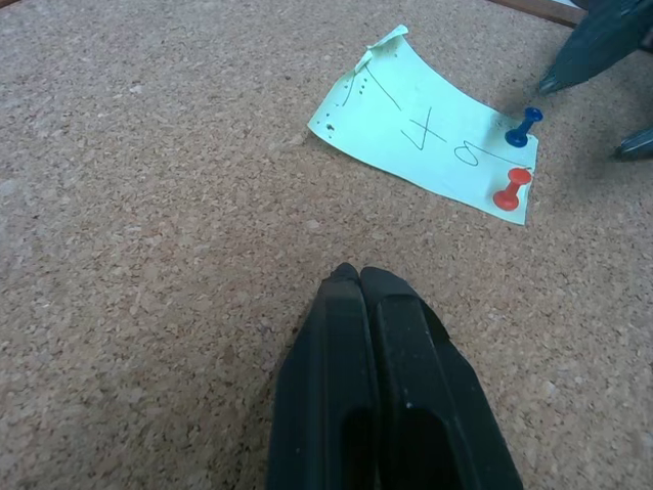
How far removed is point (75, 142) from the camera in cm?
12.6

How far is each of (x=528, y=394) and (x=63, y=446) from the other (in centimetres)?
10.2

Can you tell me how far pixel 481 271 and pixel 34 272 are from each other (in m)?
0.12

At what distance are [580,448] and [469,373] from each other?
4.8cm

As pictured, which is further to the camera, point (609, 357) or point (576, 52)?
point (576, 52)

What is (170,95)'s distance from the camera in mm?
143

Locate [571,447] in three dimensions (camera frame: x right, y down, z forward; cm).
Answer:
(5.5, 4.6, 9.0)

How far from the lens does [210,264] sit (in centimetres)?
10.6

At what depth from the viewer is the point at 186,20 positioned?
0.17 m

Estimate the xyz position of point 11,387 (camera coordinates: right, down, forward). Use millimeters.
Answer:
(-67, 30, 85)

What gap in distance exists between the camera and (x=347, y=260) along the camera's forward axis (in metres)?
0.11

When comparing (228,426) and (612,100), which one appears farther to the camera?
(612,100)

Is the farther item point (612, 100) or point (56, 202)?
point (612, 100)

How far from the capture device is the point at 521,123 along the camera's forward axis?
14.4cm

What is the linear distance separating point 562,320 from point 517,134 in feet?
0.23

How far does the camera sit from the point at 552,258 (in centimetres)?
12.0

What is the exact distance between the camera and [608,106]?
16.8 cm
